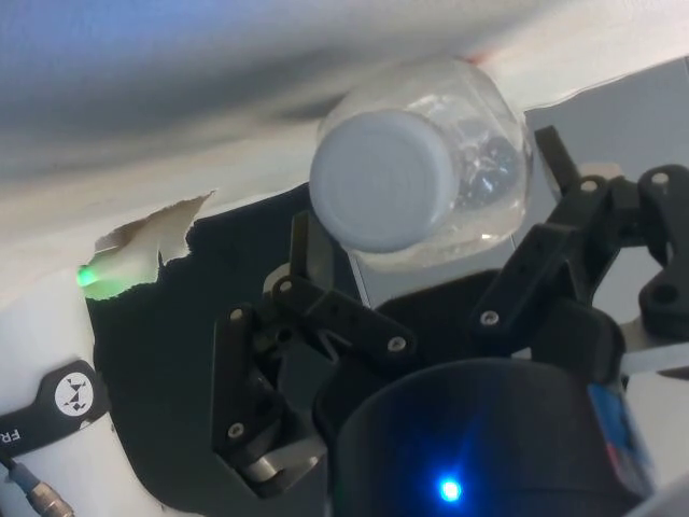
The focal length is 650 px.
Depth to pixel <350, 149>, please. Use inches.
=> Around 6in
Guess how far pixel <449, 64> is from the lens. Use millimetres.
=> Around 188mm
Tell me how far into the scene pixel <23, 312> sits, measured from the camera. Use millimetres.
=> Around 535mm
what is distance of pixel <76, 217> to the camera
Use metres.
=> Around 0.36m
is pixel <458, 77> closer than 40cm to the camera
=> Yes
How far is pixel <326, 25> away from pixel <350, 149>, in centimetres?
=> Around 3cm
